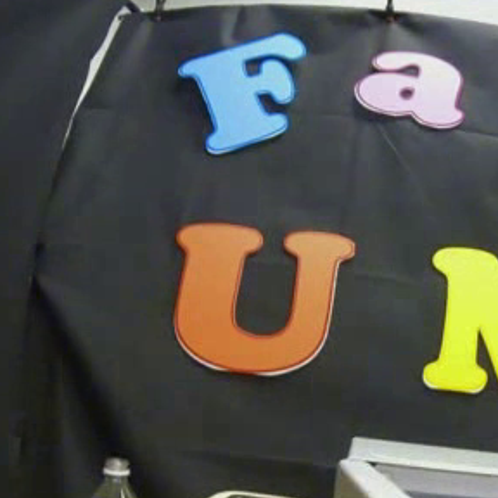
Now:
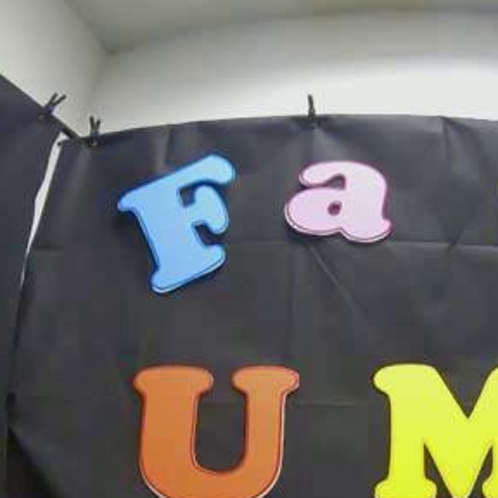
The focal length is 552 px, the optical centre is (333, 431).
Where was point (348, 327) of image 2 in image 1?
[410, 205]
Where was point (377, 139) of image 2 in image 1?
[455, 39]
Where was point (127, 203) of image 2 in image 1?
[188, 69]
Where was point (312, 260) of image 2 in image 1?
[379, 137]
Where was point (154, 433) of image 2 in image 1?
[193, 289]
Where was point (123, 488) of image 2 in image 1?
[152, 345]
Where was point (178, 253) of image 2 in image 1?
[238, 118]
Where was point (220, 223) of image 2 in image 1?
[285, 95]
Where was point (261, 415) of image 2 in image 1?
[312, 281]
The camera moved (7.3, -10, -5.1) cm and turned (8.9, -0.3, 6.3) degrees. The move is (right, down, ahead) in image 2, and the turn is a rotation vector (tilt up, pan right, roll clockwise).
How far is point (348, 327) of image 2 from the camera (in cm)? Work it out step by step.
Match in image 1: (410, 205)
Lens distortion: too large to triangulate
Estimated depth ≈ 99.8 cm
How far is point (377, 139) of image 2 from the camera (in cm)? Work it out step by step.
Match in image 1: (455, 39)
Lens distortion: too large to triangulate
Estimated depth ≈ 103.6 cm
